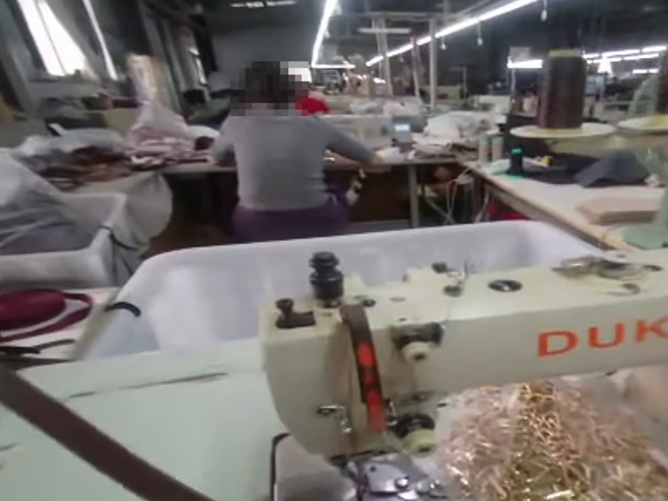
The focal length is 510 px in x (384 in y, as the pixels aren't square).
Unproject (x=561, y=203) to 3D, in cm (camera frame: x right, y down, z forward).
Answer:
(64.7, -18.3, 137.8)

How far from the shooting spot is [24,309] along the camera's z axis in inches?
37.60

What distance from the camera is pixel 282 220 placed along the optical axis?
199.0cm

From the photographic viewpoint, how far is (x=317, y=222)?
2.03 meters

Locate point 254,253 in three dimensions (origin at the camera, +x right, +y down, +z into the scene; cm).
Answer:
(-17.9, 1.1, 132.3)

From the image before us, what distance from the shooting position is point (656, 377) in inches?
15.52

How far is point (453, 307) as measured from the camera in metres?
0.29

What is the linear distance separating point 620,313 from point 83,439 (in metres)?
0.29

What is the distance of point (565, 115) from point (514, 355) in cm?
45.1

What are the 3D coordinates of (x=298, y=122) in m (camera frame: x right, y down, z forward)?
(-0.092, -0.520, 1.677)

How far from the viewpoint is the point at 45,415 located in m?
0.26

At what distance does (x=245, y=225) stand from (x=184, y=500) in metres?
1.80

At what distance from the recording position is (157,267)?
1204 mm

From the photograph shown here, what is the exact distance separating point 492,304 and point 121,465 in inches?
8.04

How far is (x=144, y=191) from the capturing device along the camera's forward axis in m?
2.08

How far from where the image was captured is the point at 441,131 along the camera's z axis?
11.148 ft
